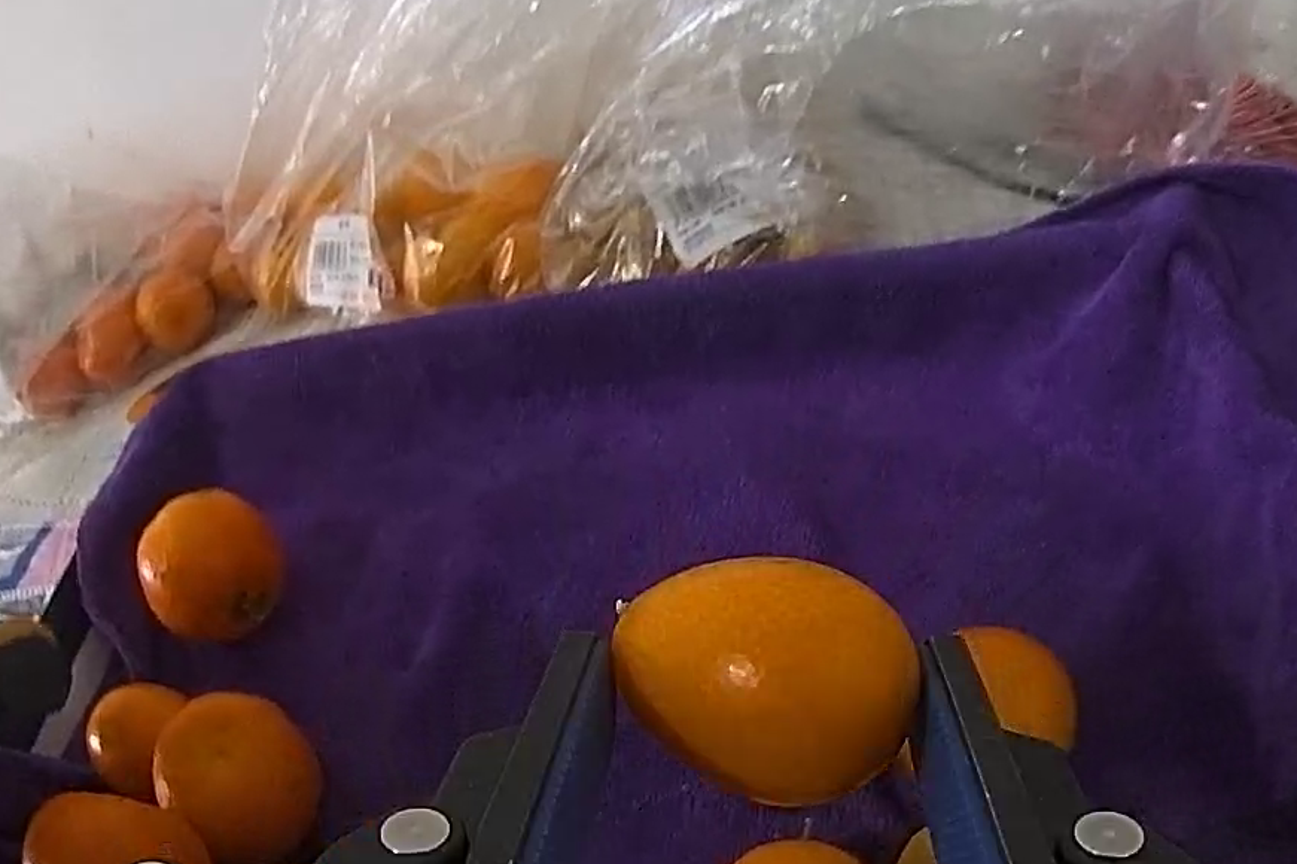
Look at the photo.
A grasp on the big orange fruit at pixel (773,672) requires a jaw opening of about 3.5 cm.
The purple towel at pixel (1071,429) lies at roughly 22.1 cm from the camera.
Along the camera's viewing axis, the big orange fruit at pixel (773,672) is 10.2 cm out.
